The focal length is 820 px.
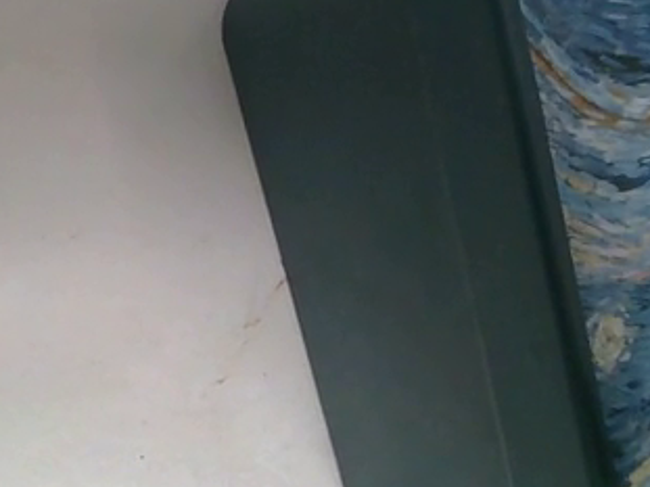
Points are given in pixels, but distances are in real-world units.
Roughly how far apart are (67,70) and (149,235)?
3.2 cm

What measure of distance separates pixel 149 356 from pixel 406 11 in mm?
81

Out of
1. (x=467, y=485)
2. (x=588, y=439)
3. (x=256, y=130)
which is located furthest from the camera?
(x=256, y=130)

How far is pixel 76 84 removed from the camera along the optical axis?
0.445ft

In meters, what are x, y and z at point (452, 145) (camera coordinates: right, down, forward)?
(0.015, -0.012, 0.099)

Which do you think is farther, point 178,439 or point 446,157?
point 178,439

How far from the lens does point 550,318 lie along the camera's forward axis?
0.095 metres

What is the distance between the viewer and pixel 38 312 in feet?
0.450

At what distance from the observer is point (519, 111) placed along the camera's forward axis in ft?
0.290

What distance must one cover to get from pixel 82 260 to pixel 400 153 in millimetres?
62

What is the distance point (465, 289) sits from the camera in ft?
0.352

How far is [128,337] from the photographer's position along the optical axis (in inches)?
5.75

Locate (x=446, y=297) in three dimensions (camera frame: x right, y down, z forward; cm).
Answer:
(1.6, 0.7, 11.2)

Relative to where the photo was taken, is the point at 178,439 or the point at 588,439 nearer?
the point at 588,439

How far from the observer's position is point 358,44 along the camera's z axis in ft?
0.359

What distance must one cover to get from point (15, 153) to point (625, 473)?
0.329 ft

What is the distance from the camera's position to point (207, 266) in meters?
0.152

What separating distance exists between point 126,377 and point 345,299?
0.137ft

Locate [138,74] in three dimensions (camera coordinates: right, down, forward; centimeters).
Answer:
(-3.3, -3.0, 14.1)

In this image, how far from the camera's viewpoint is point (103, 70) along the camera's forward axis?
0.452 ft

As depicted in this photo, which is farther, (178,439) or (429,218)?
(178,439)

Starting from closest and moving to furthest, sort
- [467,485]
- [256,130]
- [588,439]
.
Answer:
[588,439], [467,485], [256,130]

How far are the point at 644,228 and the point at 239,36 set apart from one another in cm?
7.6
